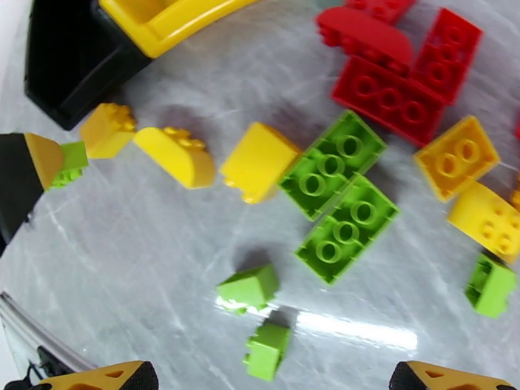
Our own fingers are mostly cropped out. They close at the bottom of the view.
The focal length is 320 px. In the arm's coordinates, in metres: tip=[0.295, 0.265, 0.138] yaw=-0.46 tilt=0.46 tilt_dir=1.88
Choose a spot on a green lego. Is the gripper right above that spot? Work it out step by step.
Green lego: pixel (348, 149)
Going straight down, the gripper lands at: (331, 281)
Offset right in the picture ≈ 0.008 m
Offset up in the picture ≈ 0.080 m
Picture right, in the arm's axes = (cos(yaw), sin(yaw)) = (cos(-0.46), sin(-0.46)) = (0.896, -0.444)
Picture up, in the arm's axes = (-sin(yaw), cos(yaw)) = (0.444, 0.896)
Move = offset right * picture right + offset up * picture up = 0.008 * (0.896, -0.444) + 0.080 * (0.444, 0.896) = (0.043, 0.068) m
Goal = tip + move = (0.295, 0.265) + (0.043, 0.068) = (0.338, 0.333) m
Length of the move = sqrt(0.043^2 + 0.068^2) = 0.080 m
Lined up (within 0.02 m)? 0.080 >= 0.02, so no
